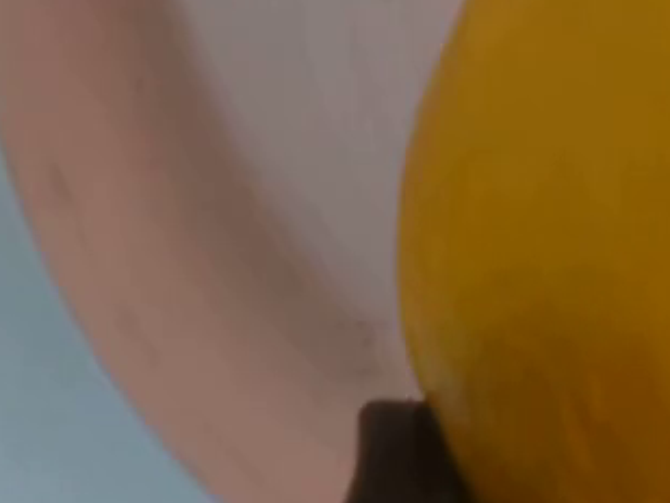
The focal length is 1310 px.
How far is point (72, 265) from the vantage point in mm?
163

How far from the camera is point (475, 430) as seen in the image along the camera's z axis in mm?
98

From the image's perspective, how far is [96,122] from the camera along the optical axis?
162 millimetres

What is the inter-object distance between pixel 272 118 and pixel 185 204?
0.016 meters

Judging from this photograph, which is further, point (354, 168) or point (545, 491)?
point (354, 168)

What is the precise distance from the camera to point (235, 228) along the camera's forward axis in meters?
0.169

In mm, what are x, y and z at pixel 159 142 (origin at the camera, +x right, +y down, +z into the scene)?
(-22, -14, 166)

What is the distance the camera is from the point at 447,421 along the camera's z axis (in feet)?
0.340

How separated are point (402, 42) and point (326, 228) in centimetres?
2.6

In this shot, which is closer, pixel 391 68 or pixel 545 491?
pixel 545 491

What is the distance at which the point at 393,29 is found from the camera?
16.2 centimetres

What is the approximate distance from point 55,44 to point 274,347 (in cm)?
4.9

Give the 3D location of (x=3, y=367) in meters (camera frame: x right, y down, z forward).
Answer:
(-0.046, 0.016, 0.182)

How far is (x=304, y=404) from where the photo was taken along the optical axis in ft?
0.577

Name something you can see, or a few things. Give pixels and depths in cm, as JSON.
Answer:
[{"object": "pink plate", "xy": [196, 85], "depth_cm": 16.4}]

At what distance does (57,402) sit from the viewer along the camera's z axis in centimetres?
18.3

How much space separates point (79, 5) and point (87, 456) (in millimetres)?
65
